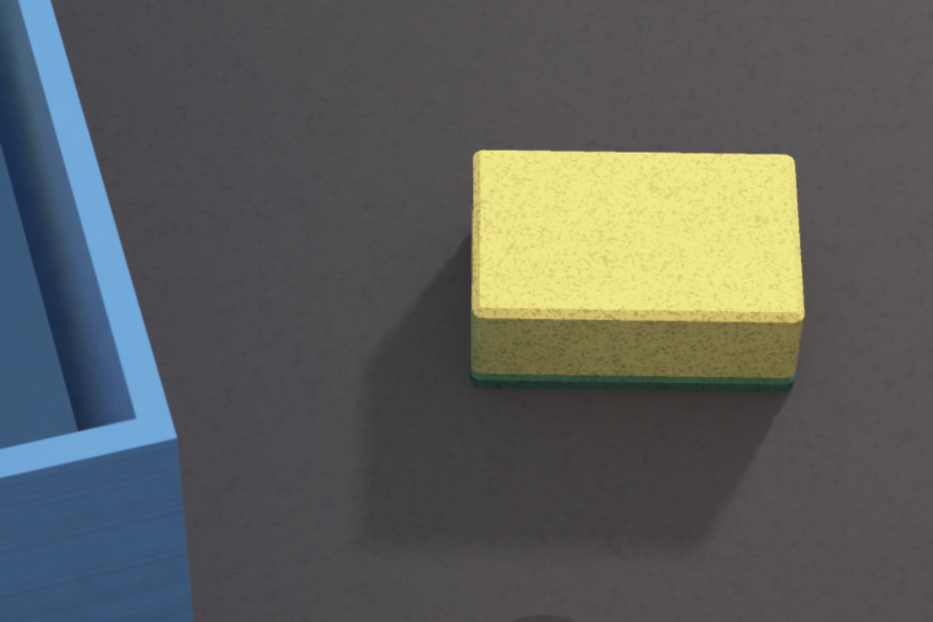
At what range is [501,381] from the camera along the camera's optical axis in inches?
37.65

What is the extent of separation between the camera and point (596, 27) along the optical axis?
1.040m

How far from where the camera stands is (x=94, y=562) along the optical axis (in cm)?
77.2

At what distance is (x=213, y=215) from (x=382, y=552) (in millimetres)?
124

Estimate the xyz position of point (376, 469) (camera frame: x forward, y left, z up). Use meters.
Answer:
(0.944, 0.024, -0.043)

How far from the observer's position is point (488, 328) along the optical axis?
3.072 feet

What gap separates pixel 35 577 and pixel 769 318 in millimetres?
247

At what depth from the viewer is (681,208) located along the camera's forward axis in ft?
3.129

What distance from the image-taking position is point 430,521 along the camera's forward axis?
934mm

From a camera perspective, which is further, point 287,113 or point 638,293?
point 287,113

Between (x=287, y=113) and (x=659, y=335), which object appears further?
(x=287, y=113)

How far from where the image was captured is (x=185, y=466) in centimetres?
94.3

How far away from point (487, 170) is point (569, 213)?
27 millimetres

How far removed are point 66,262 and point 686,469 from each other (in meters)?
0.192

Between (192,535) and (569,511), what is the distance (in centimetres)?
10.1

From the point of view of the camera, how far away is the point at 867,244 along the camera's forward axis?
0.992m

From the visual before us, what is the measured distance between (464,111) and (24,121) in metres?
0.175

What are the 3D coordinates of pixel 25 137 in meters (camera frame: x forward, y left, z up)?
(0.895, 0.113, 0.045)

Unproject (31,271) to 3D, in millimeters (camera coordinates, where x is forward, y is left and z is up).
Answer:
(978, 122, 11)

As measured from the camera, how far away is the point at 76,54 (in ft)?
3.380
